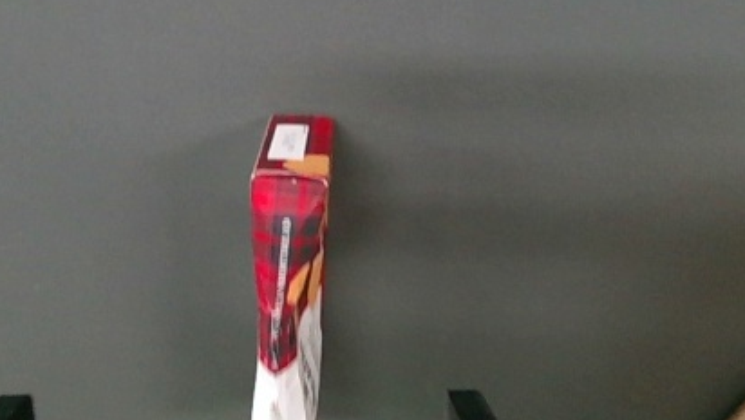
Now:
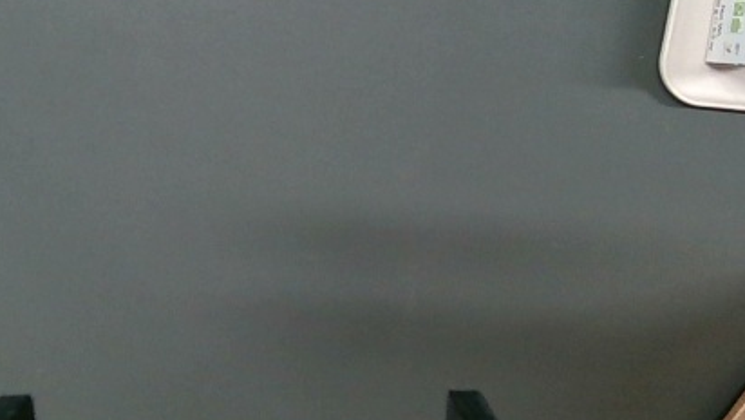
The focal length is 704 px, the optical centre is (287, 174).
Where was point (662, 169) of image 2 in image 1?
out of view
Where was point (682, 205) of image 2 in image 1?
out of view
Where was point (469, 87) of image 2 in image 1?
out of view
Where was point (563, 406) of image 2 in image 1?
[638, 301]
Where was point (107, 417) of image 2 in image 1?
[118, 332]
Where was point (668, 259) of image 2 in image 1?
out of view
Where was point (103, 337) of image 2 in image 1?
[102, 248]
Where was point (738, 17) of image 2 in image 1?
out of view
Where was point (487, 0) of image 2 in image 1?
out of view
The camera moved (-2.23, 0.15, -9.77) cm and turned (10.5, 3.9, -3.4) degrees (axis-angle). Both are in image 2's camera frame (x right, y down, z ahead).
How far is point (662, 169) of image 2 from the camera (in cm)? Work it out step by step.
Match in image 1: out of view, so can't triangulate
Depth by eye ≈ 55.3 cm
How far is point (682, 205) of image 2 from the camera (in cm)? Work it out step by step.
Match in image 1: out of view, so can't triangulate
Depth by eye ≈ 55.9 cm
